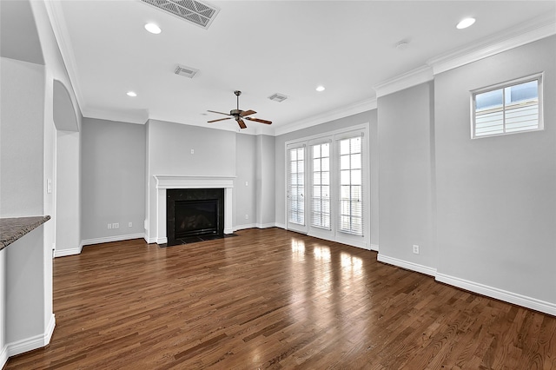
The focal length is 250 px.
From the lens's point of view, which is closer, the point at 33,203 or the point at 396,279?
the point at 33,203

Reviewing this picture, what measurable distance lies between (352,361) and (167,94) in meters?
4.59

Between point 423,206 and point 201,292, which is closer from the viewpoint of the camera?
point 201,292

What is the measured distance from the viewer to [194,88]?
4152 mm

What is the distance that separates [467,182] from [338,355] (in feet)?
8.36

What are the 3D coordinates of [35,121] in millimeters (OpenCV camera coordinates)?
(-1922, -505, 1998)

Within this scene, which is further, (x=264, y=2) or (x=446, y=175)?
(x=446, y=175)

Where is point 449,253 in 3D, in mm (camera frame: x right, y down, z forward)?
(2203, 876, 3242)

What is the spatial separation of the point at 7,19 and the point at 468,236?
15.4ft

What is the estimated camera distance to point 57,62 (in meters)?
2.54

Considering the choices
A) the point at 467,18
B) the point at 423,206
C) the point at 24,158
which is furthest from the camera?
the point at 423,206

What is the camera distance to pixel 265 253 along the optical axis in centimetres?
468

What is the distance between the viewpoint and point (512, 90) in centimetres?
279

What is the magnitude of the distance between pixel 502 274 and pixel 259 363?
111 inches

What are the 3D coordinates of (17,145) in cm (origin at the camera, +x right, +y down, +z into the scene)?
(-200, -30, 194)

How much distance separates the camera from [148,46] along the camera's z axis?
2.91 m

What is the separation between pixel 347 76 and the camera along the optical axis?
3807 millimetres

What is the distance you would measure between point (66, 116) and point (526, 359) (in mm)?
6164

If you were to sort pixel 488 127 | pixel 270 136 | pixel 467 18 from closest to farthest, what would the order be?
1. pixel 467 18
2. pixel 488 127
3. pixel 270 136

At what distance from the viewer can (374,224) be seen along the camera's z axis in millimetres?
4812

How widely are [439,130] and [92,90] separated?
17.6 feet

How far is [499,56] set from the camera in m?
2.83

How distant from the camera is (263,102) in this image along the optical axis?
4.88 m
